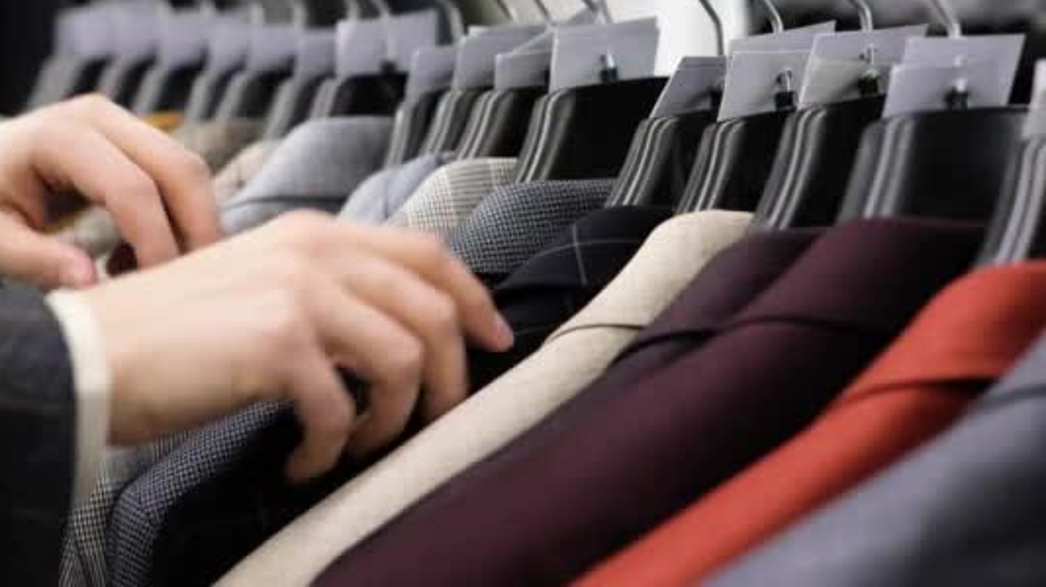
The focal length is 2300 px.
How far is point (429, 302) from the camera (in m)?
0.947
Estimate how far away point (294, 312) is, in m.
0.912
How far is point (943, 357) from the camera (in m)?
0.811
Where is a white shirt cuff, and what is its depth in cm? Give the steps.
Pixel: (87, 386)
Edges: (77, 298), (89, 494)
Size in the image = √((89 - 77)² + (494 - 298)²) = 196 px
True size ≈ 7.6 cm
Distance from the camera = focal length · true size / size in the image = 2300 · 7.6 / 196 = 89.2 cm
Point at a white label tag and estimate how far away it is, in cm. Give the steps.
Pixel: (853, 63)
Edges: (798, 98), (925, 26)
Size in the image = √((925 - 798)² + (98 - 26)²) = 146 px
True size ≈ 6.8 cm
Distance from the camera = focal length · true size / size in the image = 2300 · 6.8 / 146 = 107.1 cm
